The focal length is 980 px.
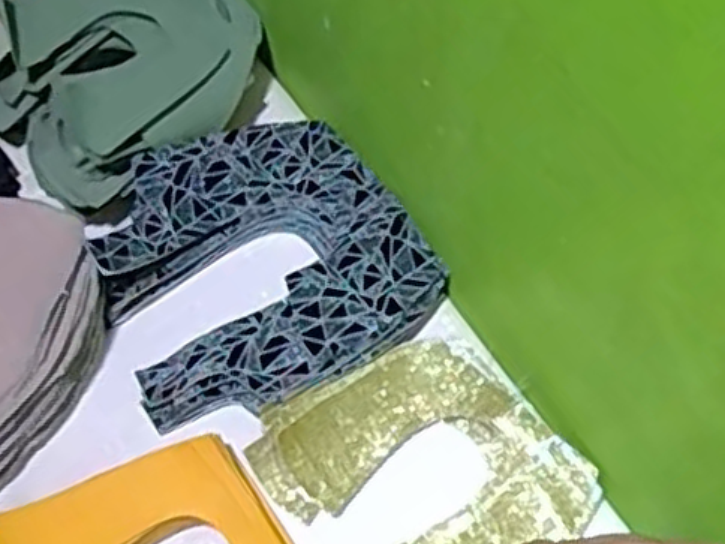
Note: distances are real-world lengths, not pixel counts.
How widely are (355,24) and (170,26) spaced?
0.589 feet

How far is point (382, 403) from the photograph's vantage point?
0.55 meters

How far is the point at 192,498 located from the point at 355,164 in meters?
0.23

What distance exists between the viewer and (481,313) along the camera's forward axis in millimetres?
586

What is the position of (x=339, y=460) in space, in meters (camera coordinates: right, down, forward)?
(-0.013, 0.104, 0.540)

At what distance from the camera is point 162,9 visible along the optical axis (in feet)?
2.23

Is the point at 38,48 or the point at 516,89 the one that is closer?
the point at 516,89

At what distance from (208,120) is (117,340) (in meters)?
0.15

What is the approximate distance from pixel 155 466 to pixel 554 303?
0.23m

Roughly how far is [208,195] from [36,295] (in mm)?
127

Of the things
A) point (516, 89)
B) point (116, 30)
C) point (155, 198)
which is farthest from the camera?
point (116, 30)

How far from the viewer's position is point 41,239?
1.872 ft

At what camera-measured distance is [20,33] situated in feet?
2.13

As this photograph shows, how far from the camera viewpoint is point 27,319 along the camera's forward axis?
0.54 metres

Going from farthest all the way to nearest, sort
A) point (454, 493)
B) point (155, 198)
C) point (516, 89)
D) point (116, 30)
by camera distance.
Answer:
point (116, 30) → point (155, 198) → point (454, 493) → point (516, 89)

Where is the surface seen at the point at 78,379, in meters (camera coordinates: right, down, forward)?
(-0.165, 0.062, 0.562)

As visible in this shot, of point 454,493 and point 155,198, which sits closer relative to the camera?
point 454,493

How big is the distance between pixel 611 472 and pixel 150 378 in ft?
0.85

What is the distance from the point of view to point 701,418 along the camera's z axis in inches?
16.41

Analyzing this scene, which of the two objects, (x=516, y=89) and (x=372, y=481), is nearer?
(x=516, y=89)

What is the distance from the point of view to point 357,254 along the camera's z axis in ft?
1.91

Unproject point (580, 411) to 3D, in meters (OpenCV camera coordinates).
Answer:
(0.115, 0.073, 0.521)

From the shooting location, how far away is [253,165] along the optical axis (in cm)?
63.0
